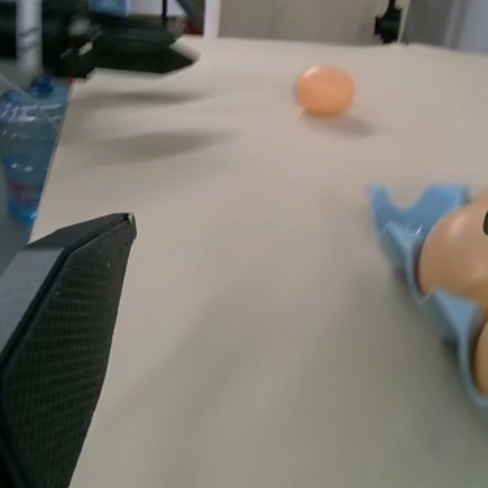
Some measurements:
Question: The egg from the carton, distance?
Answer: Best guess: 17.8 centimetres.

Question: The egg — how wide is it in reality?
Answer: 4.8 centimetres or so.

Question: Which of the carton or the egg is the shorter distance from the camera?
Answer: I'd say the carton.

